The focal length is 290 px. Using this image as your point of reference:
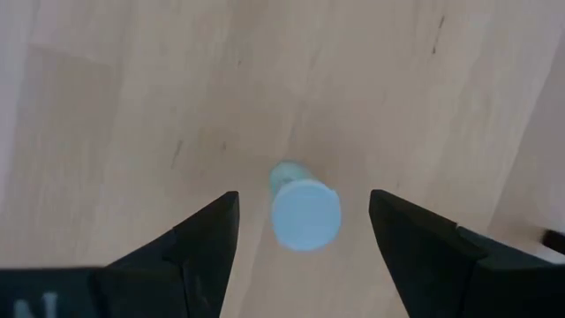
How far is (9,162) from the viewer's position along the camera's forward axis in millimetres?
152

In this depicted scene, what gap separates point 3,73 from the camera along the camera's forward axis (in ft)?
0.479

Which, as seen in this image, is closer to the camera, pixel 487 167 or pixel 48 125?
pixel 48 125

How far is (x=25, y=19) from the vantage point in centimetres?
14.3

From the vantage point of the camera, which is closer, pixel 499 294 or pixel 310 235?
pixel 499 294

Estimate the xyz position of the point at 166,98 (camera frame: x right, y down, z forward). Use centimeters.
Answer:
(-6.3, -3.2, 15.4)

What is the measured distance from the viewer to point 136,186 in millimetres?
159

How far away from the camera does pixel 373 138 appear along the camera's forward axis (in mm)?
166

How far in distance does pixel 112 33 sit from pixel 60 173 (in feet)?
0.267

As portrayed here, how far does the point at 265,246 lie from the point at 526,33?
19.7 cm

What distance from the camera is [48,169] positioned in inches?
6.07

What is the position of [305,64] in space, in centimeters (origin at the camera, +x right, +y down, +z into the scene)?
(1.2, -5.1, 15.7)

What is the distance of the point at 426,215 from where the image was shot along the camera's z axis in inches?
3.24

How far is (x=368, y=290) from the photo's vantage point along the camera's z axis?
0.179 meters

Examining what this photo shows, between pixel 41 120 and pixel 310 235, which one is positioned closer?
pixel 310 235

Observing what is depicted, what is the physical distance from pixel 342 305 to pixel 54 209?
17.9 cm

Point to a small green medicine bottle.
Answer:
(304,212)

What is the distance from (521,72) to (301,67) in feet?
0.430
